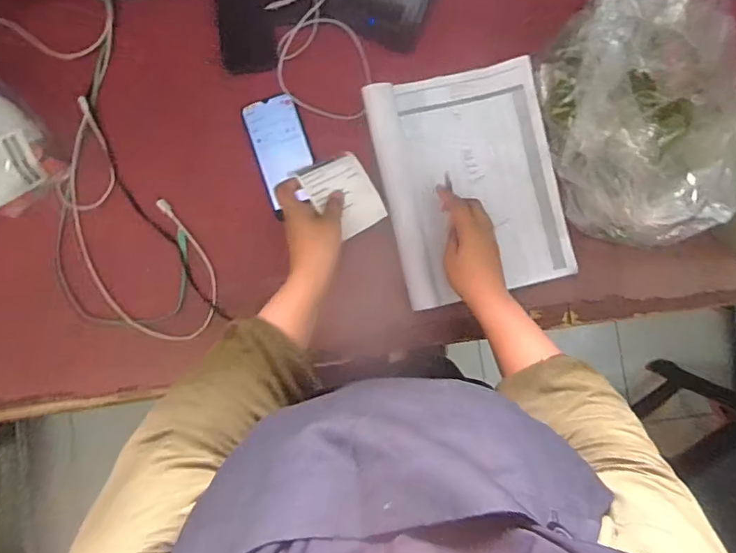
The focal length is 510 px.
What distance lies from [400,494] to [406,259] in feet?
1.320

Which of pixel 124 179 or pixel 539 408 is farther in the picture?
pixel 124 179

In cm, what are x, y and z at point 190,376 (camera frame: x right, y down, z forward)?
(-17.2, 9.7, 49.5)

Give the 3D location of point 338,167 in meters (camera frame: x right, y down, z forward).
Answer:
(-0.036, -0.133, 0.622)

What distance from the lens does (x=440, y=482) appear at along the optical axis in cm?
28.7

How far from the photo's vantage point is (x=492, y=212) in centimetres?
67.9

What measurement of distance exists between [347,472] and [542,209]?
0.497m

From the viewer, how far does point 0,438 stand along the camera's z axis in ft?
4.425

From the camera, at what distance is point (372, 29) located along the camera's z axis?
0.694m

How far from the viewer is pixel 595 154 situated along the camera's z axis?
631 millimetres

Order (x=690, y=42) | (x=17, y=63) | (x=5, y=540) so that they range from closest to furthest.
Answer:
1. (x=690, y=42)
2. (x=17, y=63)
3. (x=5, y=540)

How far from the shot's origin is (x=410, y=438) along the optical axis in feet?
1.014

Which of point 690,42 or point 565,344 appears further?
point 565,344

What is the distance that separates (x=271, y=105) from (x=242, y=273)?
9.11 inches

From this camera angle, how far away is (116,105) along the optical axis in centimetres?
71.5

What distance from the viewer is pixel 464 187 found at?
0.678 meters

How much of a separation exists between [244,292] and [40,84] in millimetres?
379

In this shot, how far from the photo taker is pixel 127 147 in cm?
71.8

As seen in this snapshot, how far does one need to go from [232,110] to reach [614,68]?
0.486m

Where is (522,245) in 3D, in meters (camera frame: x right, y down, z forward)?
(0.206, -0.041, 0.675)

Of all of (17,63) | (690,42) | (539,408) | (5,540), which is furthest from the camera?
(5,540)

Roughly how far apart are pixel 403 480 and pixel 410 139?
481 millimetres

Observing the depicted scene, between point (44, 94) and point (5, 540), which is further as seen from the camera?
point (5, 540)
